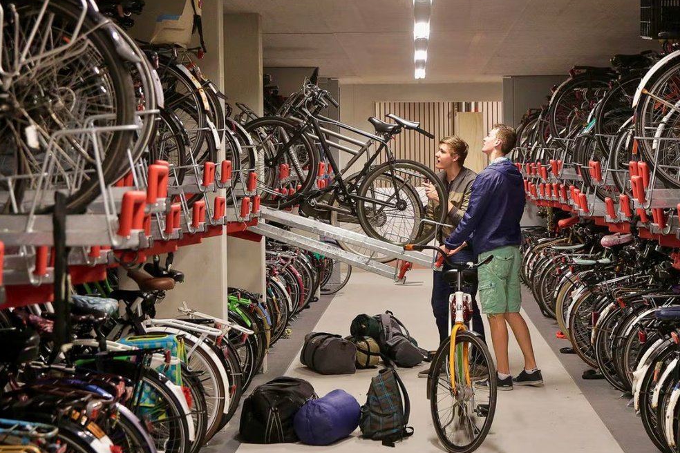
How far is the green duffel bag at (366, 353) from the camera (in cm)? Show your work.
Endpoints: (350, 337), (383, 365)
Physical size ≈ 34.0 cm
Size in pixels = √((383 - 350)² + (365 - 337)²) = 43 px
Focal length ≈ 1010 px
Distance from the camera = focal length × physical size / size in pixels = 1010 × 34.0 / 43 = 798.6 cm
